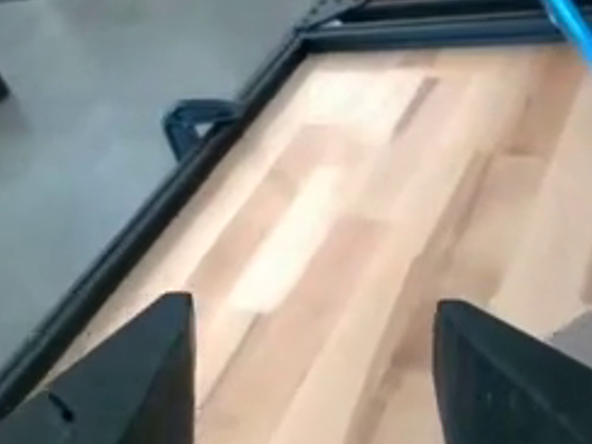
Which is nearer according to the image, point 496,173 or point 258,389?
point 258,389

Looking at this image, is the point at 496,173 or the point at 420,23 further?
the point at 420,23

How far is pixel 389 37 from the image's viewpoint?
0.726 m

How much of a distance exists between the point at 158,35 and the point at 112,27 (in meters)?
0.346

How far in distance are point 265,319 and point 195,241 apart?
116mm

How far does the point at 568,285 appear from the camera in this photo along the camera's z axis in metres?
0.453

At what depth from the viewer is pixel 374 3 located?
779 mm

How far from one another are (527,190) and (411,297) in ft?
0.372

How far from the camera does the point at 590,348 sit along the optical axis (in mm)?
415

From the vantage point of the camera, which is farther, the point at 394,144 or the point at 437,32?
the point at 437,32

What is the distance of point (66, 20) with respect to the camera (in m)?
3.801

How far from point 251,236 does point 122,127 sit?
2.261 metres

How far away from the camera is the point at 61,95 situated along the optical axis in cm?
311.1

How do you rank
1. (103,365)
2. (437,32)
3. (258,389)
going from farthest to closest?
(437,32) > (258,389) > (103,365)

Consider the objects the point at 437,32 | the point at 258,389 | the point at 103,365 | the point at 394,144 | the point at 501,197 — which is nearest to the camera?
the point at 103,365

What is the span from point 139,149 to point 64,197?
0.958ft

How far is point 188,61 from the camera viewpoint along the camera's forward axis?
2.983 m

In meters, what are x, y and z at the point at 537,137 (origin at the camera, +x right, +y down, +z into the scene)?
(0.169, -0.060, 0.563)

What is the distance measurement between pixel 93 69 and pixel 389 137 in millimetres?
2835

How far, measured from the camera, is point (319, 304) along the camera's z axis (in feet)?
1.648

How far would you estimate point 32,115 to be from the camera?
3.048m

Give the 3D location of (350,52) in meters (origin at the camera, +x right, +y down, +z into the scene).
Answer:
(0.051, -0.163, 0.750)

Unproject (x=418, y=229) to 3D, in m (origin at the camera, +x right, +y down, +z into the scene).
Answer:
(0.080, 0.004, 0.529)
